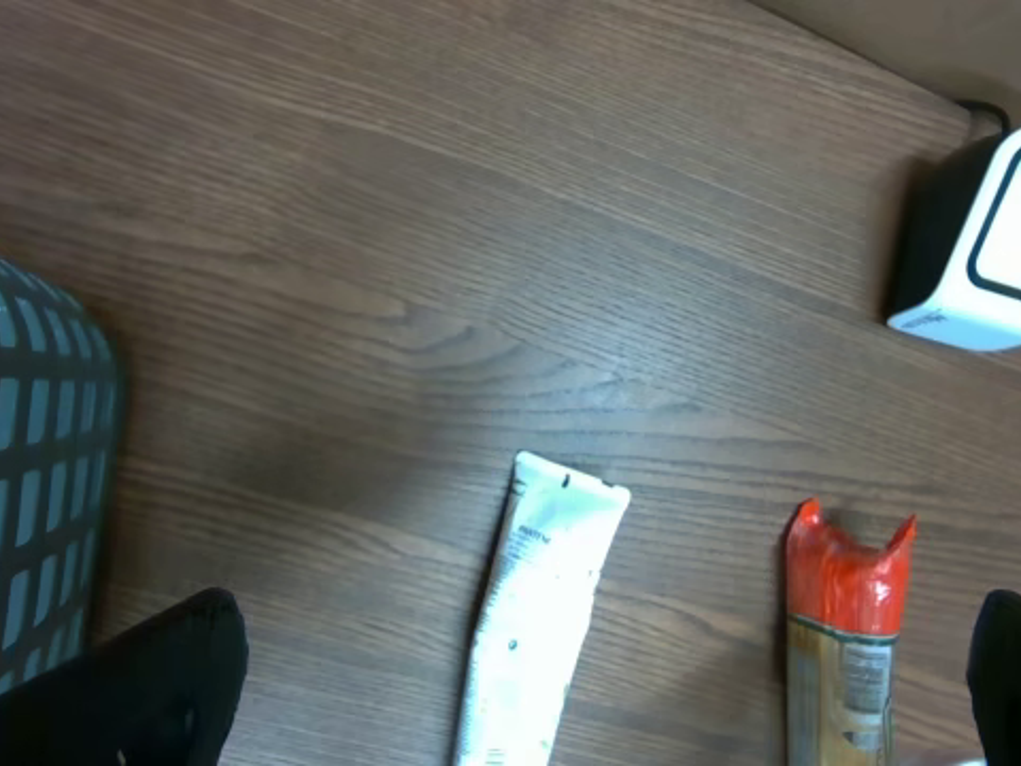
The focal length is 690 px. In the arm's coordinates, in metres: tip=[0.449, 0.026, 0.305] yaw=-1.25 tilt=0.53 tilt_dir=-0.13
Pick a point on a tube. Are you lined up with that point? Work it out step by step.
Tube: at (562, 509)
Spot straight below the gripper: (460, 453)
Error right in the image: about 0.057 m
Error up in the image: about -0.031 m
Image right, in the arm's axes = (cos(yaw), sin(yaw)) = (cos(-1.25), sin(-1.25)) = (0.315, -0.949)
Image up, in the arm's axes = (-sin(yaw), cos(yaw)) = (0.949, 0.315)
Move = error right * image right + error up * image up = 0.057 * (0.315, -0.949) + (-0.031) * (0.949, 0.315) = (-0.011, -0.064) m
Goal = tip + move = (0.449, 0.026) + (-0.011, -0.064) = (0.438, -0.038) m
Distance to move = sqrt((-0.011)^2 + (-0.064)^2) = 0.065 m
Lined up (within 0.02 m)? 0.065 >= 0.02, so no
